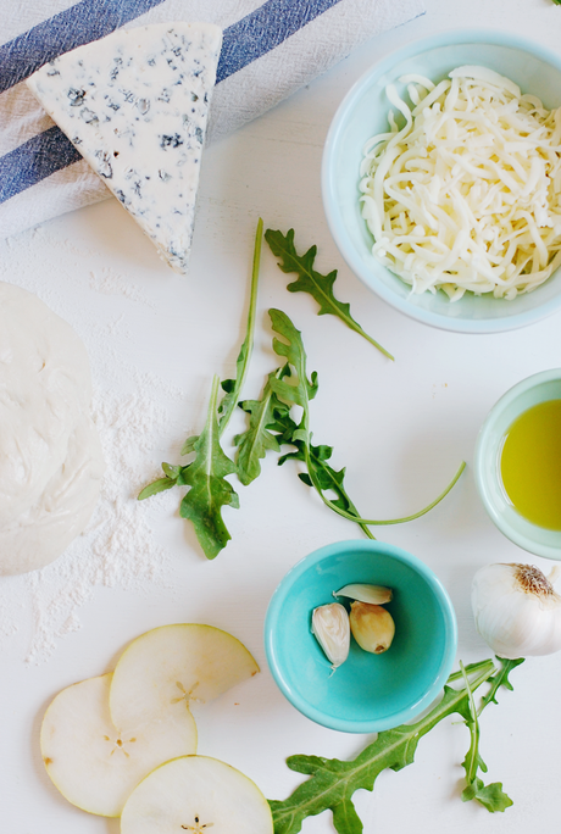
Compute the norm of the vector from the arugula sprig at column 209, row 445 to the gorgonzola cheese at column 142, row 120. (in inches) Roughly is fine.
distance from the arugula sprig at column 209, row 445 to the gorgonzola cheese at column 142, row 120 is roughly 6 inches
The sliced pear at column 106, row 746 is less than 41 inches from camera, true? Return a boolean.
true
how far apart the sliced pear at column 106, row 746 and the spot at column 72, row 435
(in inches) Roughly is fine.
The Euclidean distance from the sliced pear at column 106, row 746 to the spot at column 72, row 435 measures 6 inches.
Compute the depth of the arugula sprig at column 209, row 445 in camera coordinates. (in inches) Roughly is fine.
The arugula sprig at column 209, row 445 lies at roughly 17 inches from the camera.
How far does the peeled garlic clove at column 332, row 632 lie from the point of view of this shot (inches)? Roughly is fine.
The peeled garlic clove at column 332, row 632 lies at roughly 17 inches from the camera.
